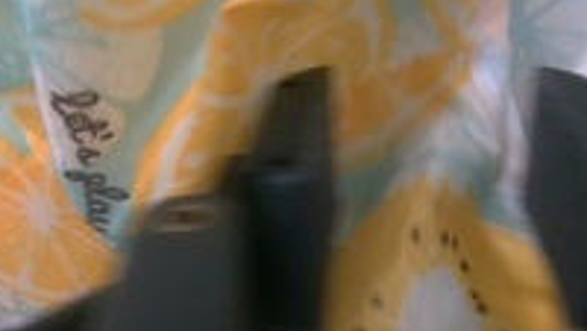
pixel x=104, y=197–pixel x=515, y=62 distance (cm) ... 8.5
pixel x=576, y=16 to pixel x=265, y=24 dist (cm) ... 6.2
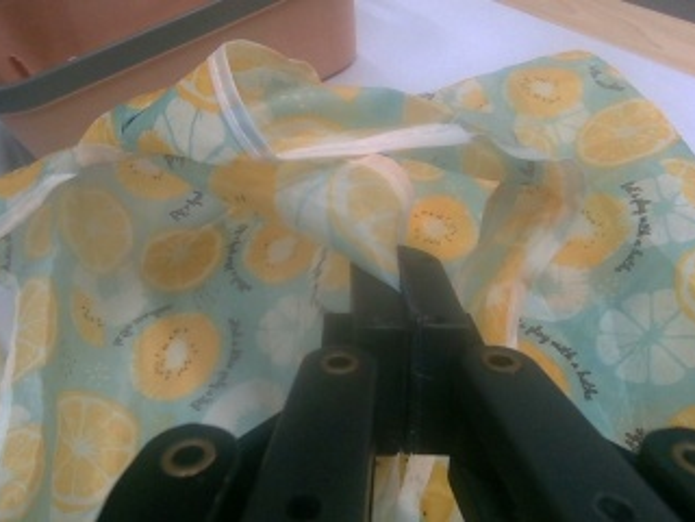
pixel x=487, y=486–pixel x=320, y=103 distance (cm) ... 12.1
pixel x=548, y=275 to pixel x=446, y=61 dist (cm) ... 20.8
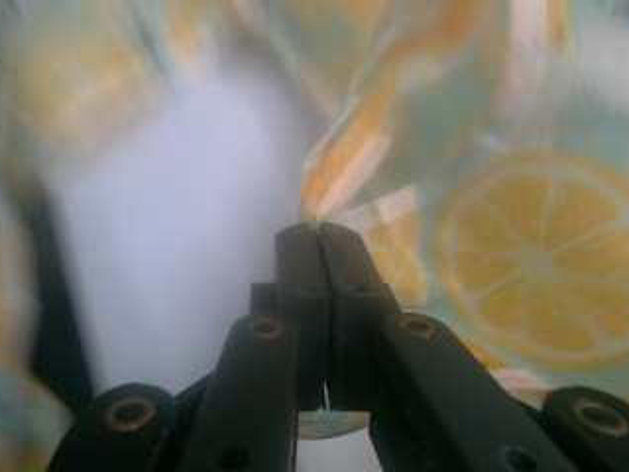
pixel x=339, y=270–pixel x=549, y=305 distance (cm) ... 11.8
pixel x=109, y=134 to pixel x=549, y=152 dist (cm) ... 17.4
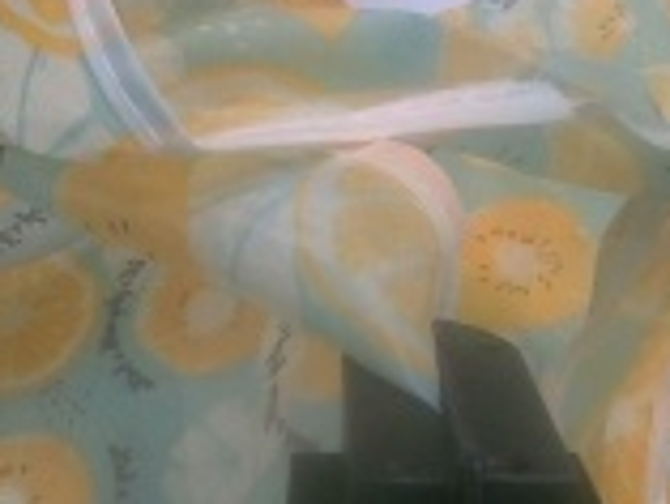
pixel x=322, y=484–pixel x=497, y=356 distance (cm) ... 3.4
pixel x=428, y=467 to pixel x=433, y=339 dist (cm) ... 3.0
